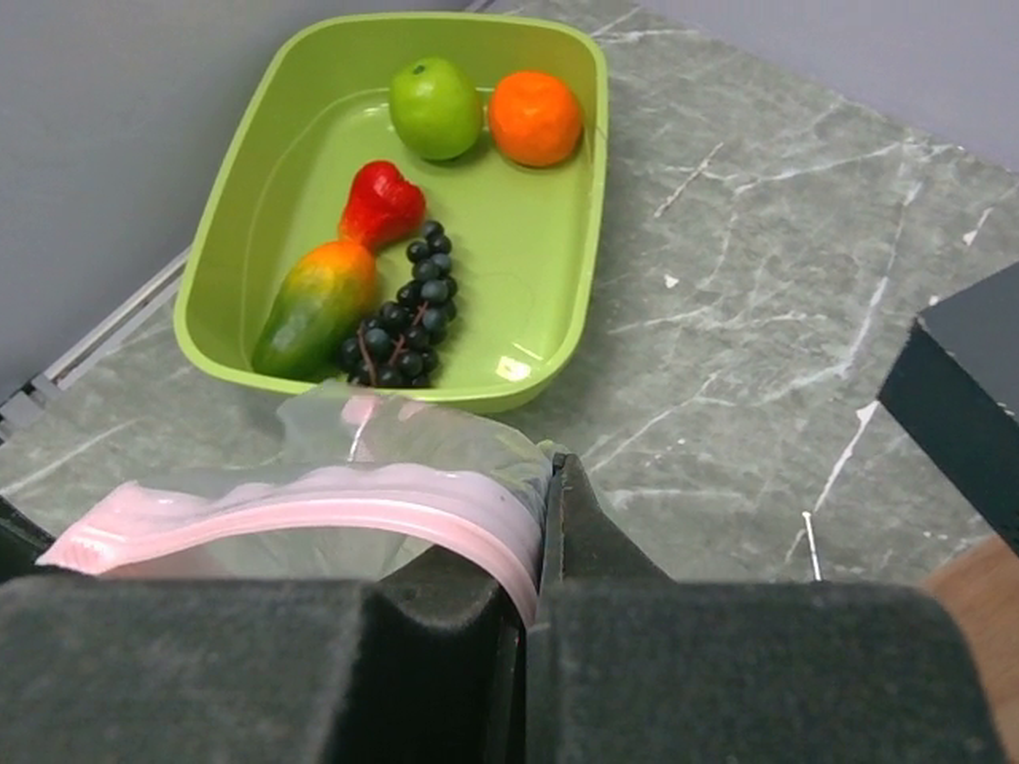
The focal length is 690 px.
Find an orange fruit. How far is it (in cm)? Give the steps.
Pixel: (534, 112)
Edge pixels: (534, 72), (534, 166)
Size in the image = 166 - 72 = 94 px
Real size ≈ 7.6 cm
Distance = focal length × real size / size in the image = 690 × 7.6 / 94 = 55.8 cm
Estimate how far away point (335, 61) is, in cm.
59.7
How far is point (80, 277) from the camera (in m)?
0.550
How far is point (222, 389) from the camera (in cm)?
51.8
